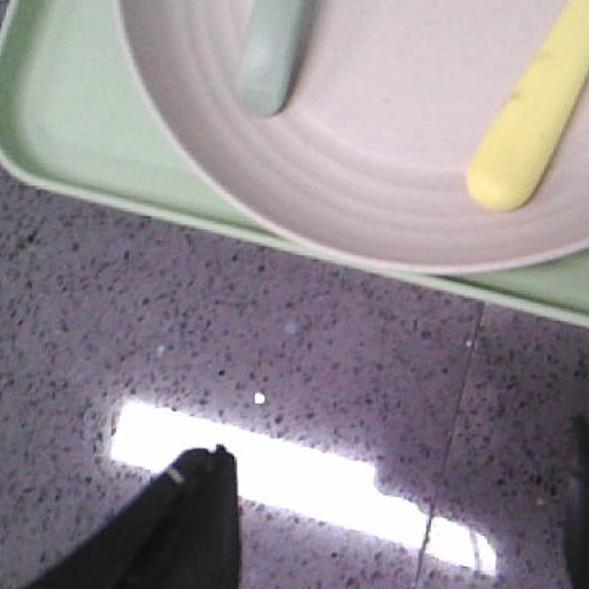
how far do I still have to push forward to be even with the slim pale-yellow plastic fork
(a) 3.5 inches
(b) 6.1 inches
=> (b)
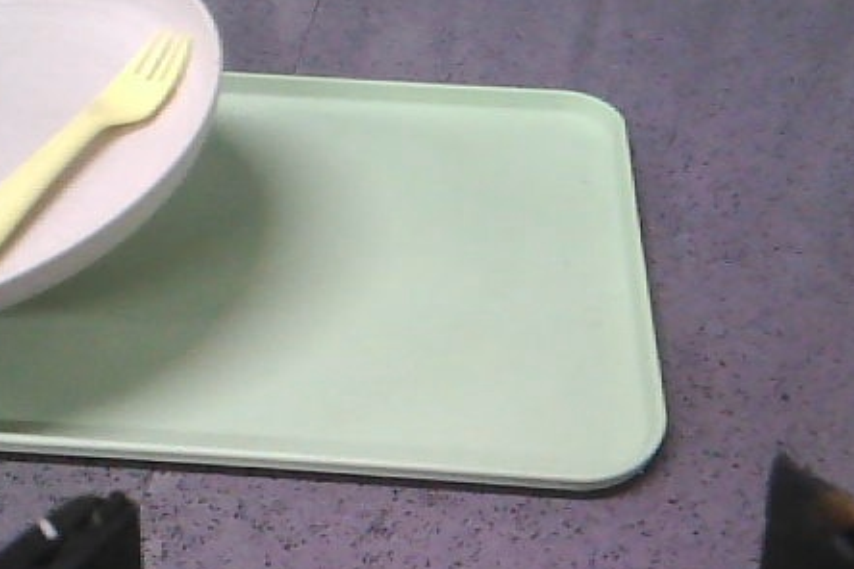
how far do I still have to push forward to be even with the tray at pixel <387, 281>
(a) 4.1 inches
(b) 11.4 inches
(c) 6.8 inches
=> (b)
